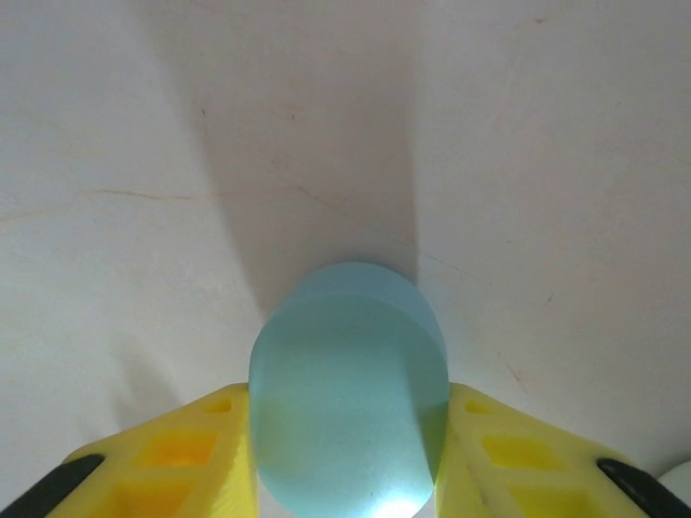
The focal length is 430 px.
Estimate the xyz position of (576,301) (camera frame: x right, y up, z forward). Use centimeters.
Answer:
(5.4, -1.0, 9.7)

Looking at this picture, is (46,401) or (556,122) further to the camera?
(46,401)

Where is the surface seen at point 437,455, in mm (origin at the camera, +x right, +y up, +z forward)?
(18, -37, 80)

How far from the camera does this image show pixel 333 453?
82 millimetres

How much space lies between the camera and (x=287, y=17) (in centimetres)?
8.7

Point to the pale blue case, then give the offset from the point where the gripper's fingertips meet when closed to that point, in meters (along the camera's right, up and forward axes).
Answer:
(348,366), offset (0.000, 0.014, -0.016)

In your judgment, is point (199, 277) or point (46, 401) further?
point (46, 401)

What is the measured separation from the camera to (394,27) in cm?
8.5

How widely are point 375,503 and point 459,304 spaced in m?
0.05

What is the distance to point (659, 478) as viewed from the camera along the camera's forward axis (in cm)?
10.8

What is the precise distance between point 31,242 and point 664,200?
15.3 cm

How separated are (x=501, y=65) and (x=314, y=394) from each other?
0.07 m

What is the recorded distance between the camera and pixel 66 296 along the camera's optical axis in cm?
11.6

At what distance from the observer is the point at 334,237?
0.329 feet

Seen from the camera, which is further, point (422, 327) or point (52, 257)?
point (52, 257)

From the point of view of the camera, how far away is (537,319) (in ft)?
0.33

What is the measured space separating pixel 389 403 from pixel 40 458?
12.9cm

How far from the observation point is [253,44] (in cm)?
8.9
